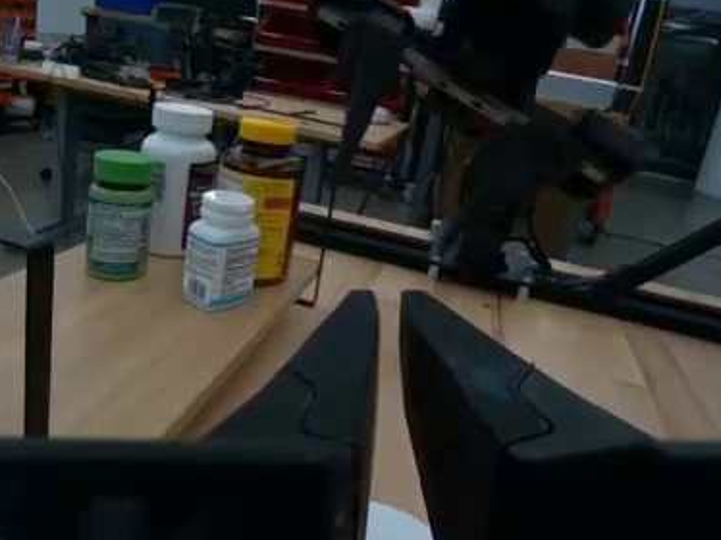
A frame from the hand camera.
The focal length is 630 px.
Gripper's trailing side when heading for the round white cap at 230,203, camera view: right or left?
right
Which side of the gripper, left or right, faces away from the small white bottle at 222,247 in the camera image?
right
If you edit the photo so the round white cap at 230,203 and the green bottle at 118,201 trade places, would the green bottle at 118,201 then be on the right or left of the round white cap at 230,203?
right
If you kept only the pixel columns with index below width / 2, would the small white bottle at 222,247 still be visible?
yes
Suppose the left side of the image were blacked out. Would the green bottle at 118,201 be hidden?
yes
